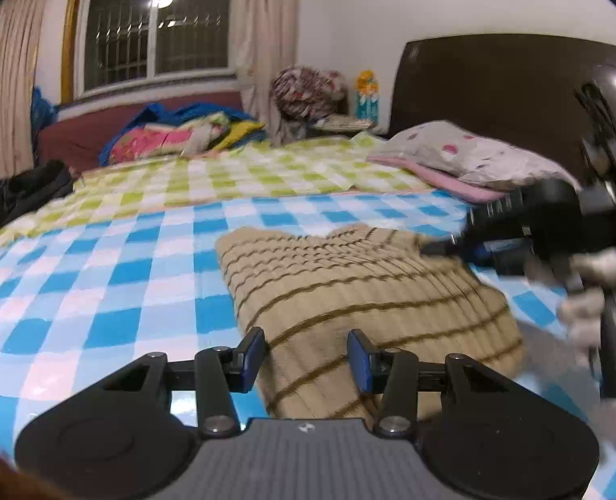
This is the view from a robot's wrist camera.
(1) Tell me the distance from the viewpoint to the green checked blanket at (243, 175). A rough figure will do. Reply in plain English.
Solution: Its depth is about 77 cm.
(2) Q: distance between the green checked blanket at (243, 175) and the blue-and-white checked bed sheet at (103, 292)? A rough figure will do. Reply in plain English.
Solution: It comes to 54 cm.
(3) The dark headboard at (504, 91) or the blue-and-white checked bed sheet at (103, 292): which one is farther away from the camera? Reply in plain English.
Solution: The dark headboard, it's more distant.
(4) Which is closer to where the photo was taken from, the spot at pixel (396, 126) or the spot at pixel (241, 151)? Reply in plain English.
Solution: Should be the spot at pixel (241, 151).
(5) Of the spot at pixel (239, 365) and the spot at pixel (98, 79), which one is farther from the camera? Reply in plain English.
Solution: The spot at pixel (98, 79) is deeper.
